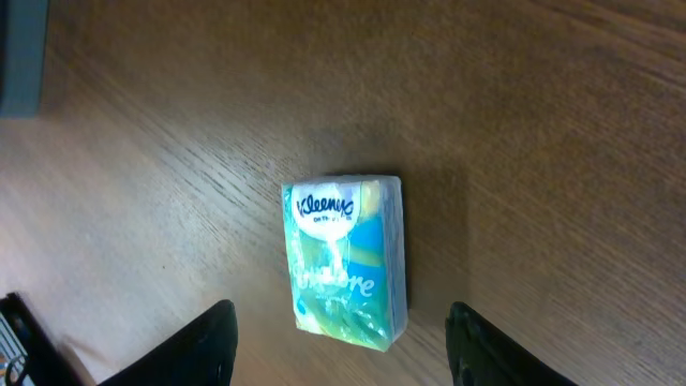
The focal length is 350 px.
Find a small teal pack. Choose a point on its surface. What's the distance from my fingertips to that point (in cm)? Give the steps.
Where the fingertips would meet: pixel (339, 319), depth: about 9.5 cm
Small teal pack: pixel (341, 209), depth: about 14.4 cm
Forward = object depth - fingertip depth = 14.4 - 9.5 = 4.9 cm
Right of the fingertips: about 0.1 cm
Down from the fingertips: about -2.7 cm
Total distance = sqrt(forward^2 + right^2 + down^2) = sqrt(4.9^2 + 0.1^2 + (-2.7)^2) = 5.6 cm
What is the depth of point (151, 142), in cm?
25.3
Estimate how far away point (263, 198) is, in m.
0.206
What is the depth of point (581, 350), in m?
0.135
